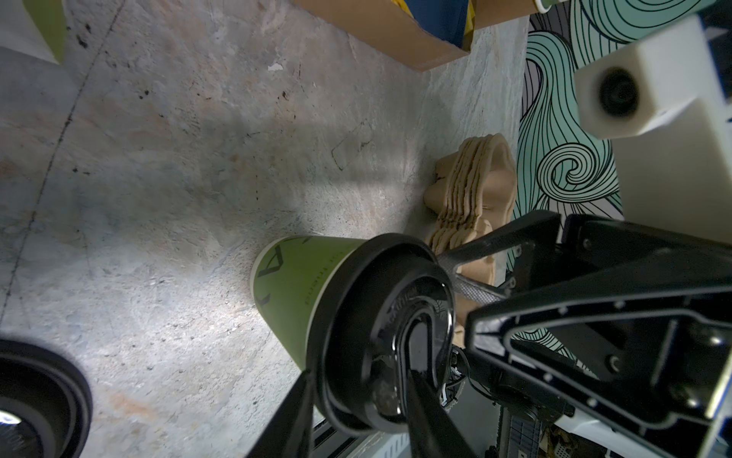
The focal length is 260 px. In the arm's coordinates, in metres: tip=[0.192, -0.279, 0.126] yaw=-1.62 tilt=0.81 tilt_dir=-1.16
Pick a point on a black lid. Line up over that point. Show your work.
Black lid: at (380, 317)
Going straight down, the gripper lands at: (356, 383)
Error right in the picture ≈ 0.009 m
Error up in the picture ≈ 0.022 m
Picture right, in the arm's axes = (cos(yaw), sin(yaw)) = (cos(-1.62), sin(-1.62)) = (-0.049, -0.999)
Picture up, in the arm's axes = (-sin(yaw), cos(yaw)) = (0.999, -0.049)
Move = error right · picture right + error up · picture up = 0.009 · (-0.049, -0.999) + 0.022 · (0.999, -0.049) = (0.022, -0.010) m
New position = tip + move = (0.192, -0.279) + (0.022, -0.010) = (0.214, -0.289) m
Length of the move = √(0.022² + (-0.010)²) = 0.024 m
Already lined up (within 0.02 m)? 0.024 ≥ 0.02, so no
